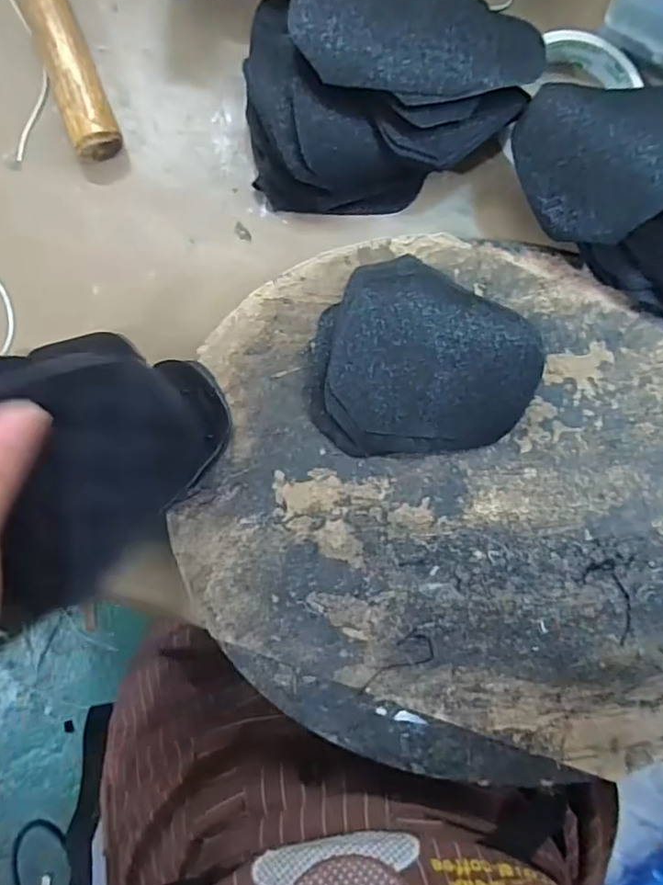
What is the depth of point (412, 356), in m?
0.29
